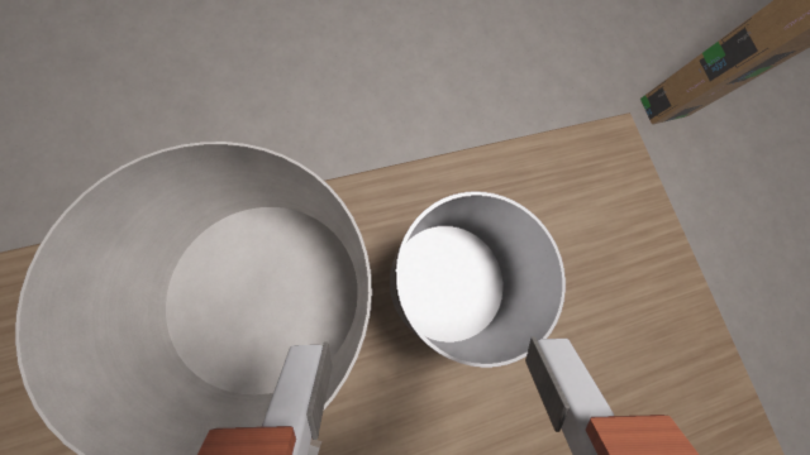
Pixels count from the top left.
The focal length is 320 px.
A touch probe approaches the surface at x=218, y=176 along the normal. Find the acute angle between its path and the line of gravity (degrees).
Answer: around 85°
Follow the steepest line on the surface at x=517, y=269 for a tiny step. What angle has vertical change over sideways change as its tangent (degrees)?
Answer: around 89°
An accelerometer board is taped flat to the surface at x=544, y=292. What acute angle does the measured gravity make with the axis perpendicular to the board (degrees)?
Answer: around 90°
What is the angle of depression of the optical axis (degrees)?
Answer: around 76°
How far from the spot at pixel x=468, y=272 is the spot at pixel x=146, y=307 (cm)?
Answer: around 25cm
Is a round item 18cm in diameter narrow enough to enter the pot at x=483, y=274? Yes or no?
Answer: no
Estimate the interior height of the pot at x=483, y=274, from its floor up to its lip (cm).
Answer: around 9cm
